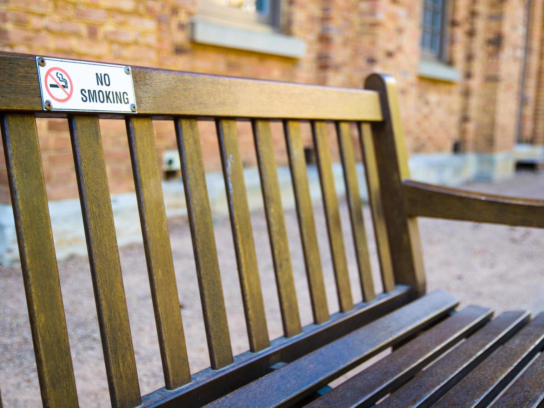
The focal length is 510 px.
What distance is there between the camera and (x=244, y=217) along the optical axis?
3.90 feet

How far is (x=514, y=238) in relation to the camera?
4.30 m

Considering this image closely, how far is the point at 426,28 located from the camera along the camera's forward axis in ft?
23.2

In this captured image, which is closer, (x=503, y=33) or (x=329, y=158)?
(x=329, y=158)

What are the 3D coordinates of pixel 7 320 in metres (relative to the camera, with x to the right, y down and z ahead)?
(-1.11, 0.49, 2.16)

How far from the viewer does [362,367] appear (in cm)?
205

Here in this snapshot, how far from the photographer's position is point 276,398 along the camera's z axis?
1.02 metres

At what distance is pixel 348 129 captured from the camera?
1516 mm

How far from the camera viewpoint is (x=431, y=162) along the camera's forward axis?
6.66 m

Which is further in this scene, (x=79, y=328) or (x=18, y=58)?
(x=79, y=328)

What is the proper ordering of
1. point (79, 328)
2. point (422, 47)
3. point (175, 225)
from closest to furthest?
point (79, 328)
point (175, 225)
point (422, 47)

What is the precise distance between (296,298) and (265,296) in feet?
5.16

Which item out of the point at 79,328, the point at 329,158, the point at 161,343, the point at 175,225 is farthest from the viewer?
the point at 175,225

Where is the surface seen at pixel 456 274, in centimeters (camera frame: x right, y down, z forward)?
(123, 47, 337)

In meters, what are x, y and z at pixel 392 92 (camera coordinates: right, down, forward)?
(0.39, -0.36, 1.63)

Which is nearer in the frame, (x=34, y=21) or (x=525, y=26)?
(x=34, y=21)

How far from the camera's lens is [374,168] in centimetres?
163

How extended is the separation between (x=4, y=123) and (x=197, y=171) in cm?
39

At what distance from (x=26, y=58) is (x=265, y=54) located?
3.90m

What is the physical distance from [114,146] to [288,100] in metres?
2.12

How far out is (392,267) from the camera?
1.71 m

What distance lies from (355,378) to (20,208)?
2.54 ft

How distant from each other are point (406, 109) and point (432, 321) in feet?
15.1
